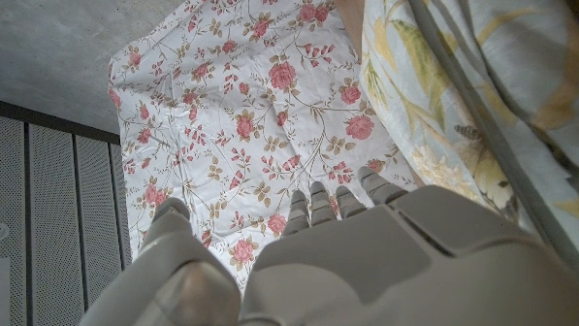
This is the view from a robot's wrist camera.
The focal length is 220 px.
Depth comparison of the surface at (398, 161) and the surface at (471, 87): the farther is the surface at (398, 161).
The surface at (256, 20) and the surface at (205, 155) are 447 millimeters apart.
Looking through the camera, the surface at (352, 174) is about 520 millimeters away.
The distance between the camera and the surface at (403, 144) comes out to 259 millimeters.
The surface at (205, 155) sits 682 millimeters from the camera.
